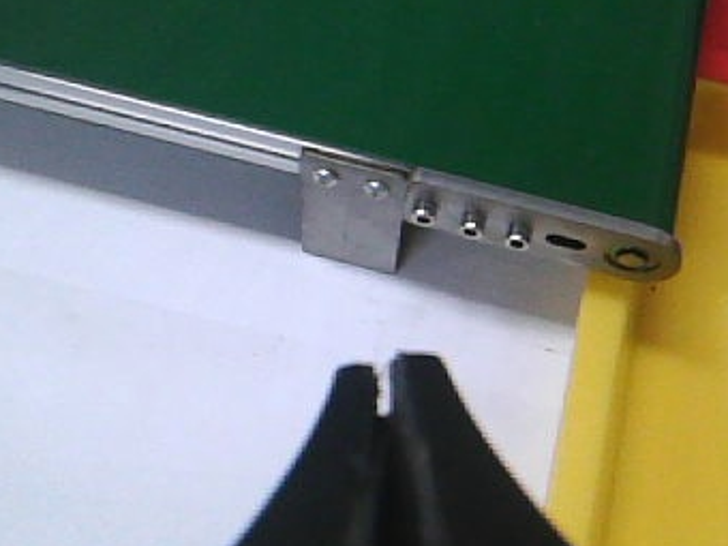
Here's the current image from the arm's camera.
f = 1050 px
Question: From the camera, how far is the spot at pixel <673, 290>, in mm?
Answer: Looks like 359 mm.

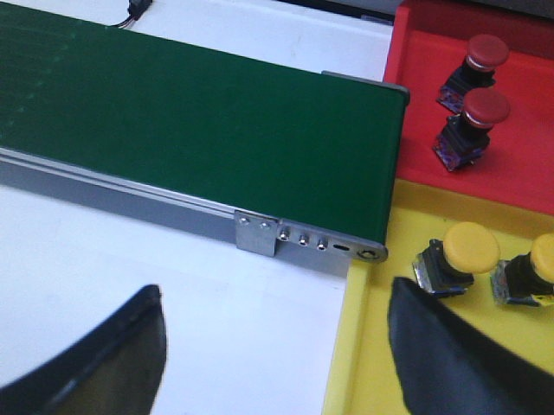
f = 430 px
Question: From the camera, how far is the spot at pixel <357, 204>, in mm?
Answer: Looks like 314 mm.

